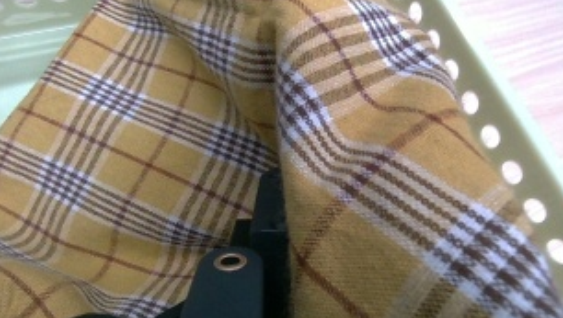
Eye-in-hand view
The range from the camera to the point at (177,206) is 10.4 centimetres.
Looking through the camera, the point at (481,192) is about 6.0 centimetres away.
Between the point at (530,96) and the point at (164,118), the one lying at greater depth is the point at (530,96).
The distance between the lens and the point at (54,188) is 10.8 centimetres.
The distance between the camera and the point at (438,168) comes out to 6.3 centimetres.
The range from the camera to the point at (416,274) is 5.9 centimetres.
